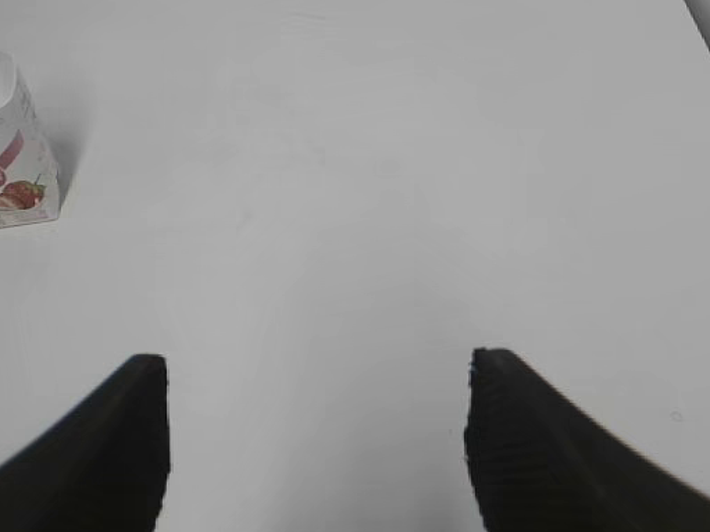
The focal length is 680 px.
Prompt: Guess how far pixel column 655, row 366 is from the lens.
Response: I'd say 40.1 centimeters.

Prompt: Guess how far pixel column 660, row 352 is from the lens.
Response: I'd say 40.6 centimeters.

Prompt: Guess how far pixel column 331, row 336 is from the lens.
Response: I'd say 39.7 centimeters.

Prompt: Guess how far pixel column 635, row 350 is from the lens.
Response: I'd say 40.5 centimeters.

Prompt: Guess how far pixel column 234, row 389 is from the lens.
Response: I'd say 37.3 centimeters.

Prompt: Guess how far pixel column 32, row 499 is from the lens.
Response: I'd say 7.4 centimeters.

